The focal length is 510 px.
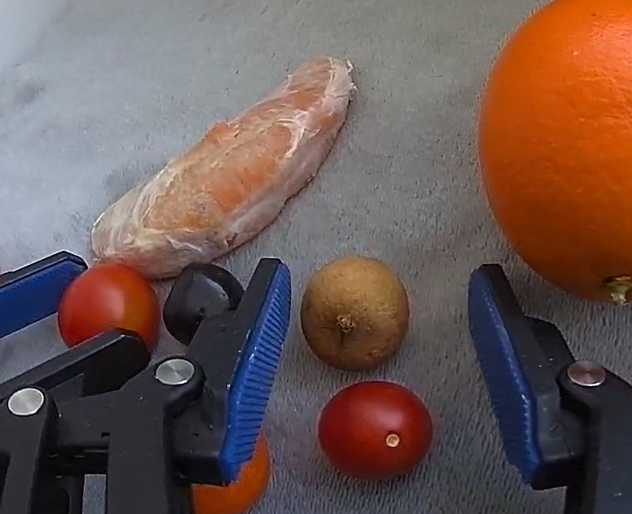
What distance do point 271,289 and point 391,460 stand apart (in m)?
0.045

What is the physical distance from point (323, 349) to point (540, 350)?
52 millimetres

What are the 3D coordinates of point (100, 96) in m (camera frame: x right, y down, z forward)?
(-0.101, -0.068, 0.212)

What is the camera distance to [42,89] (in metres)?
0.236

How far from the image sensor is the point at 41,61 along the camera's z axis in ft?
0.819

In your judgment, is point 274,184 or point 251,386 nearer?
point 251,386

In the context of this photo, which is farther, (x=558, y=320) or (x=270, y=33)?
(x=270, y=33)

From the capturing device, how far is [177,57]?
0.671 ft

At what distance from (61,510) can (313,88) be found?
0.437 feet

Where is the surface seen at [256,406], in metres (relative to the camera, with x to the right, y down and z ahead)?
(-0.011, 0.027, 0.090)

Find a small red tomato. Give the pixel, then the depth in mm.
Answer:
(376, 431), 104 mm

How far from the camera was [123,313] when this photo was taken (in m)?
0.140

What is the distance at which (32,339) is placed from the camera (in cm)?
16.8

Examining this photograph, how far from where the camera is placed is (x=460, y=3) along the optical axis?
0.163 m

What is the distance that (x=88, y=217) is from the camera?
18.3 cm

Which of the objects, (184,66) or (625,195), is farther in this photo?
(184,66)

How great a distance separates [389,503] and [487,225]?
77mm

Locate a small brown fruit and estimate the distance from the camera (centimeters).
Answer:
[353,310], 11.4 centimeters

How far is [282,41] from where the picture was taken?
7.30 inches
